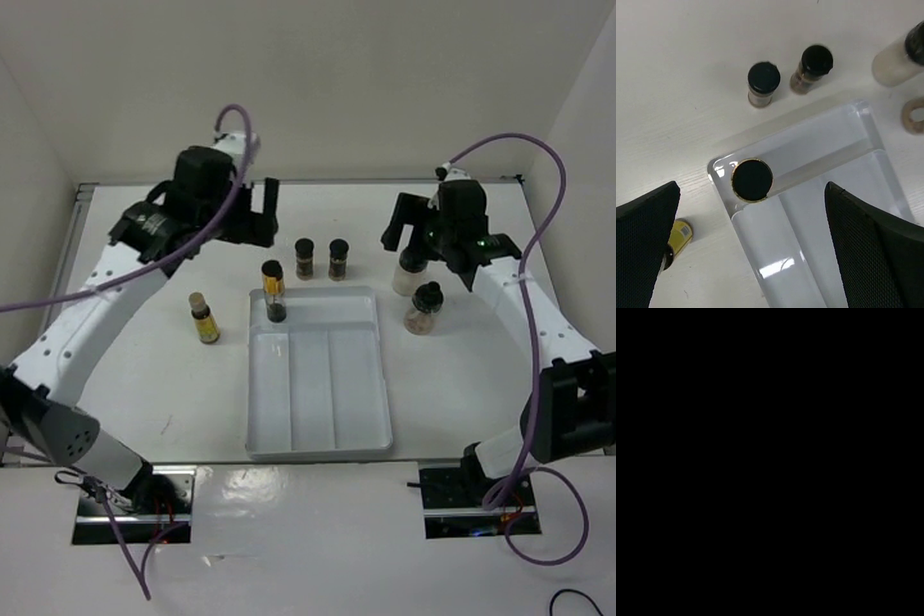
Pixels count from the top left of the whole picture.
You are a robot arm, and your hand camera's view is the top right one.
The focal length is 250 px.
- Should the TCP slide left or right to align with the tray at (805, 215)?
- Looks like right.
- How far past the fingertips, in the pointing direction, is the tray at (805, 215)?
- Still 107 mm.
